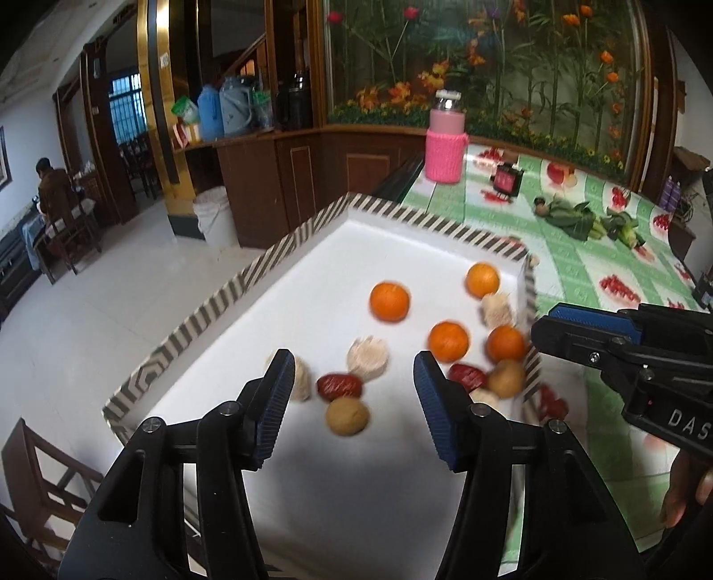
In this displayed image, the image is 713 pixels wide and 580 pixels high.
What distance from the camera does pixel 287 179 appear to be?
1359mm

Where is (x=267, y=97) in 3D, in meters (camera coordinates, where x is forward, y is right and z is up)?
(1.192, -0.478, 1.078)

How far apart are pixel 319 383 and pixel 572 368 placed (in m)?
0.215

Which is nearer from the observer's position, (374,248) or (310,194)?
(374,248)

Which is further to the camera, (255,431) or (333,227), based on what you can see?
(333,227)

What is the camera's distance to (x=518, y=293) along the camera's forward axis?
0.789ft

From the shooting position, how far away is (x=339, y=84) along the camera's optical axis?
1.138 meters

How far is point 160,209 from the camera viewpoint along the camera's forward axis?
2.516 metres

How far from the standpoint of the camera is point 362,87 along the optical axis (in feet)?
3.678

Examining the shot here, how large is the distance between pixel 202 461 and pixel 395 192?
1.454 ft

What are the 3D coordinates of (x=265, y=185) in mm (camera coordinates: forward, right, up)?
(1375, -482, 579)

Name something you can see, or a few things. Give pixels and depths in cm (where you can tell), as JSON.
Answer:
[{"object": "pink knitted sleeve", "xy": [444, 147], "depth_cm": 44.3}, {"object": "wooden chair", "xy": [39, 482]}]

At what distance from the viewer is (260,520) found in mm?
105

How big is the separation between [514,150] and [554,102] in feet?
1.356

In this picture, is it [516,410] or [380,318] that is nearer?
[516,410]

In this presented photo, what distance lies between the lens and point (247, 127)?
121.5cm

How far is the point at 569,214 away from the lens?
0.361m

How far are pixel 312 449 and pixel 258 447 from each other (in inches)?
3.51
